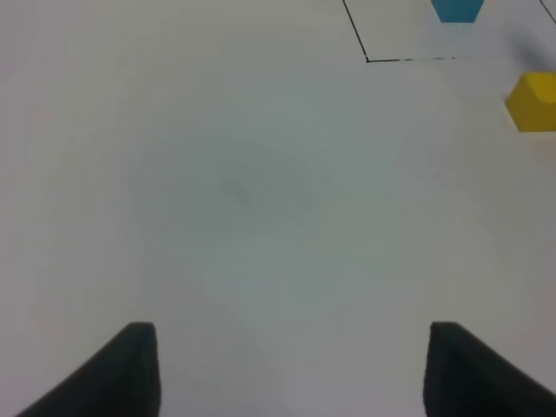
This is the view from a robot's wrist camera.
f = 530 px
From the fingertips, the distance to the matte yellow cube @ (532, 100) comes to 42.4 cm.
